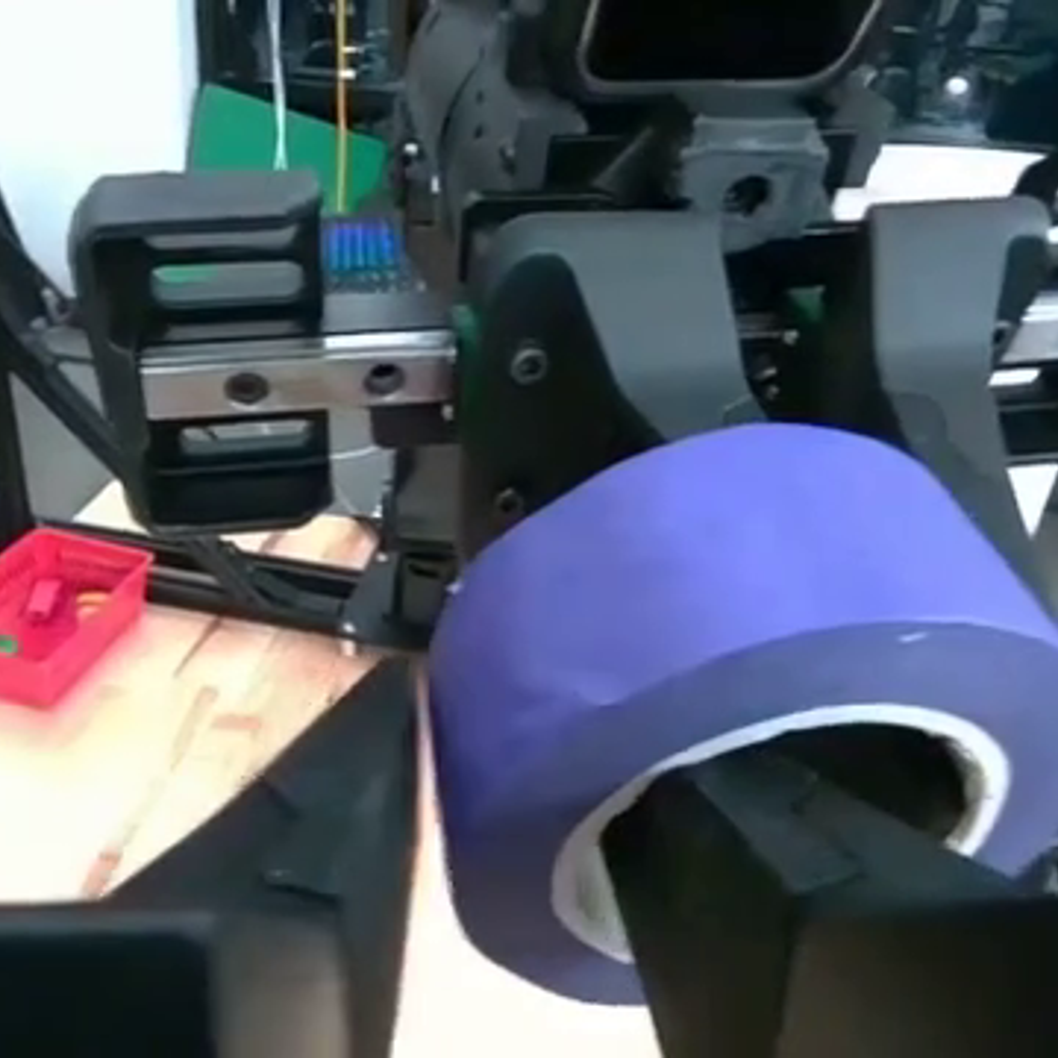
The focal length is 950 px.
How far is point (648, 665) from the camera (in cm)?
7.7
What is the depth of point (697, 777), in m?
0.08
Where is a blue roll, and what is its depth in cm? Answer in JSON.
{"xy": [762, 592], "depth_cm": 7.8}
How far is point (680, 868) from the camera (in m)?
0.08
